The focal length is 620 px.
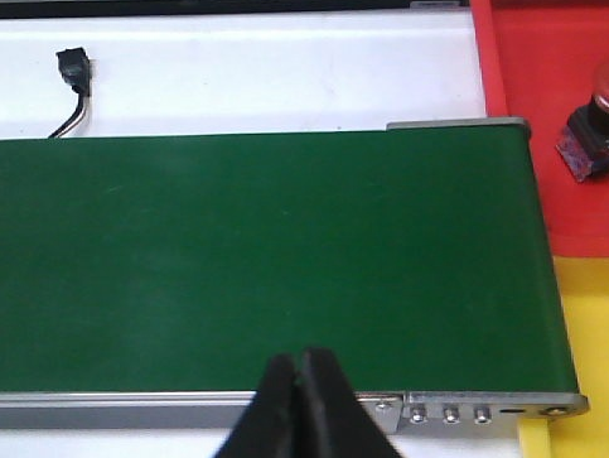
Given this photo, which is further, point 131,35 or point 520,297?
point 131,35

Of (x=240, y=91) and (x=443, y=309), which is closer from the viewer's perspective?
(x=443, y=309)

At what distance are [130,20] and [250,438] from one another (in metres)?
0.486

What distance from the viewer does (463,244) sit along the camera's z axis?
313mm

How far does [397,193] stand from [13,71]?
335mm

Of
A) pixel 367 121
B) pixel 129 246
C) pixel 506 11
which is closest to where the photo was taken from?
pixel 129 246

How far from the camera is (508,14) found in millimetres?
480

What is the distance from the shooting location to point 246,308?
303mm

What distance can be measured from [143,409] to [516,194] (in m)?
0.215

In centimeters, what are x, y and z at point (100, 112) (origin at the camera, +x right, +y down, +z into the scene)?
(-15.1, -8.6, 46.0)

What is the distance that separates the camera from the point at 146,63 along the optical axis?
0.482m

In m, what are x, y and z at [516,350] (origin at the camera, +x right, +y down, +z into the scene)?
(0.096, 0.055, 0.284)

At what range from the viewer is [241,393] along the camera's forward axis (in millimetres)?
283

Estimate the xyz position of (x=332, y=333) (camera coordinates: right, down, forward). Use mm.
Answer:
(13, 50, 294)

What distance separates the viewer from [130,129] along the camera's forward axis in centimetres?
45.1

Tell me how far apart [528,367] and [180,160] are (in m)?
0.208

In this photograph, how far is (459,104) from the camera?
44.4 centimetres

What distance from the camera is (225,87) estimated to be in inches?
18.32

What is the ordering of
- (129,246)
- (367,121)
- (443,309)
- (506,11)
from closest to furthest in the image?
(443,309) < (129,246) < (367,121) < (506,11)

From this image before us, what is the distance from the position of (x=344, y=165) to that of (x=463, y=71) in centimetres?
17.2

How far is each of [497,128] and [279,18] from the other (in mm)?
229

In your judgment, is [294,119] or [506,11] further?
[506,11]

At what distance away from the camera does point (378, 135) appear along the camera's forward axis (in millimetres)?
348
